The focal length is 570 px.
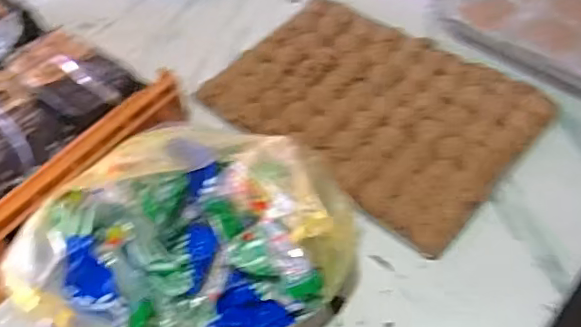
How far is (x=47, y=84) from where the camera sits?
785 mm

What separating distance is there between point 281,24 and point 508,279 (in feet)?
1.808

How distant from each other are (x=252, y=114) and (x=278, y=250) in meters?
0.345

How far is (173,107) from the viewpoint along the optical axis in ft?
2.674

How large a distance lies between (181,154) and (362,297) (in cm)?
27.4

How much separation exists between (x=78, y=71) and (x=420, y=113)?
1.615ft

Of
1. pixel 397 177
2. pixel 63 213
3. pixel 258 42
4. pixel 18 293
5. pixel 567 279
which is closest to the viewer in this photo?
pixel 18 293

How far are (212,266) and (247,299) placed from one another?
2.46 inches

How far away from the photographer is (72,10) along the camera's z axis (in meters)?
1.080

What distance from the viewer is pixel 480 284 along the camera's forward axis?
0.671m

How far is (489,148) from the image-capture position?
0.771 meters

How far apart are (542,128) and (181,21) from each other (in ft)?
2.068

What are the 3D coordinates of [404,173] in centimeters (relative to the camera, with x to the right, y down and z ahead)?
(14.9, 1.2, 76.0)

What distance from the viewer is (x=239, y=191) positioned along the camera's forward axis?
59.1cm

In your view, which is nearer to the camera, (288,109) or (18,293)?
(18,293)

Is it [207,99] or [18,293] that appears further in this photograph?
[207,99]

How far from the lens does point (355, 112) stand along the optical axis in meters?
0.825

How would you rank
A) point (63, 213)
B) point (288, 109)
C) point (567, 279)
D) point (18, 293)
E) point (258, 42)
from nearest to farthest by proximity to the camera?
point (18, 293), point (63, 213), point (567, 279), point (288, 109), point (258, 42)

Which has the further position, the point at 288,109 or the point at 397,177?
the point at 288,109

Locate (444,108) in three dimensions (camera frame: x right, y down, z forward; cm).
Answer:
(21.7, -7.9, 81.3)

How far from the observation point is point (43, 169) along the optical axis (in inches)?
26.68

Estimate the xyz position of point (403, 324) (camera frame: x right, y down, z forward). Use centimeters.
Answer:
(12.7, 18.0, 66.0)

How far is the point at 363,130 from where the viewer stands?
0.805 m
